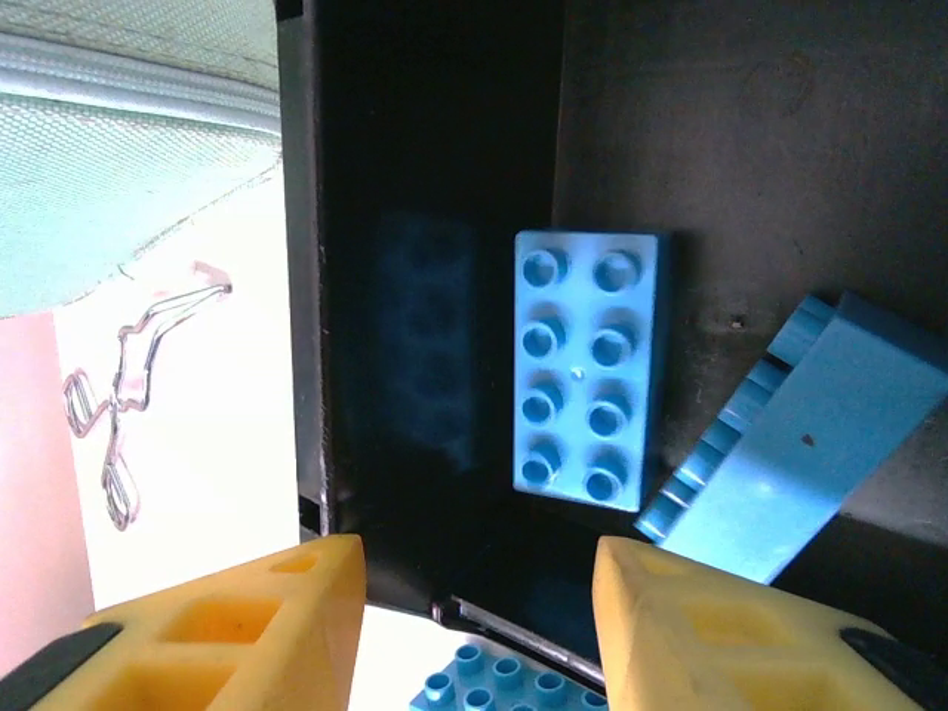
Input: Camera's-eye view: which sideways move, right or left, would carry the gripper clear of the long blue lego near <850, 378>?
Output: left
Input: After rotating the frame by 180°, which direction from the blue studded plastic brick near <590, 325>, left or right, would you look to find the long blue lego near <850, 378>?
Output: left
